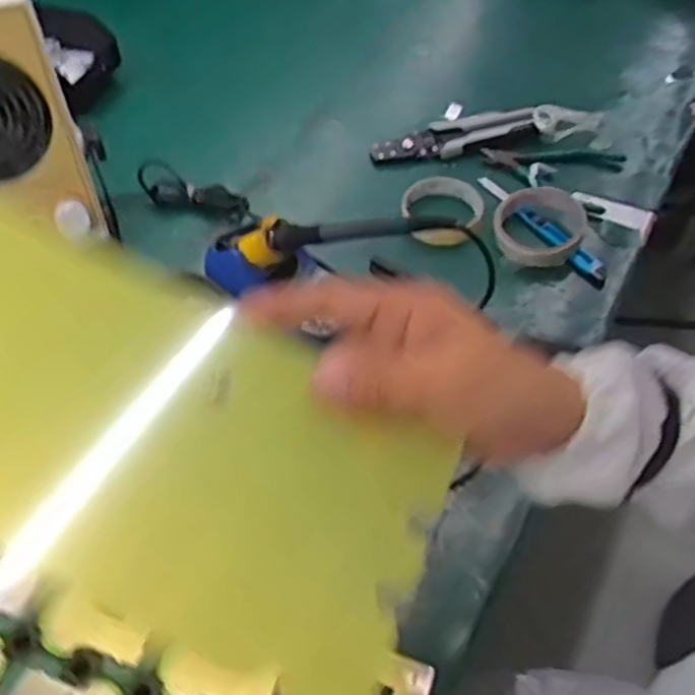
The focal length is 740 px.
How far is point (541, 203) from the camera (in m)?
0.751
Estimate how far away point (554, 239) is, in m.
0.755
